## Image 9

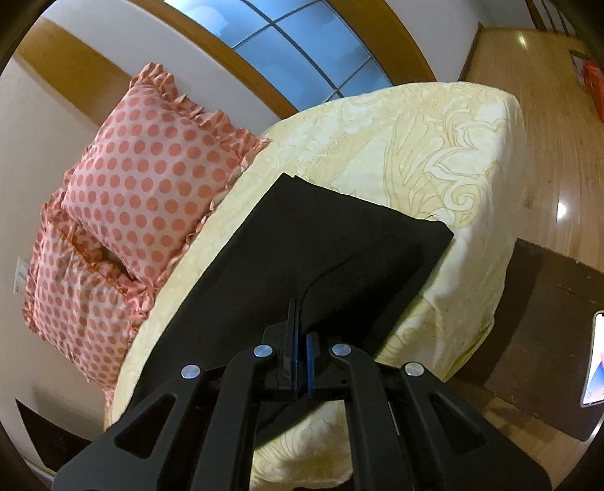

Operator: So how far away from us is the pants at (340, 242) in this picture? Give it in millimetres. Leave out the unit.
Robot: 149
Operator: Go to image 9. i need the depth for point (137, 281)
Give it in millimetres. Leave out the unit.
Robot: 510
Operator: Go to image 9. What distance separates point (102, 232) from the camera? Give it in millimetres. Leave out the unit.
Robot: 379
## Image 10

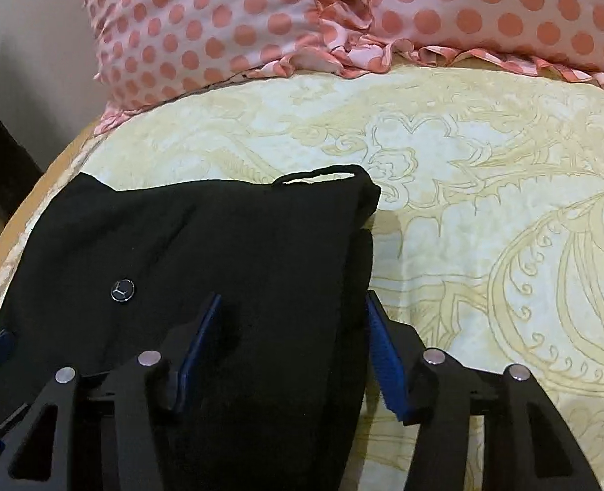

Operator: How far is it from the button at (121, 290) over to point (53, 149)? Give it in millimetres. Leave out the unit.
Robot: 1090
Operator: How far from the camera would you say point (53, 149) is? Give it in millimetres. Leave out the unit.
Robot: 782
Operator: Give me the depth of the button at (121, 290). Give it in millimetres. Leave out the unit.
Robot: 135
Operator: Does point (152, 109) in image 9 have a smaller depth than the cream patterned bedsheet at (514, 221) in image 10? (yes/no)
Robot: no
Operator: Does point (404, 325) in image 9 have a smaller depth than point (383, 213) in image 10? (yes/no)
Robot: yes
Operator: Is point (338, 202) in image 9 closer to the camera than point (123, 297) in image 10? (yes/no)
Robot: no
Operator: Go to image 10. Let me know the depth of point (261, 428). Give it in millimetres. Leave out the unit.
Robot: 88
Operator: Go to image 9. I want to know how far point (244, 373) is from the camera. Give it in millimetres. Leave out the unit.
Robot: 65
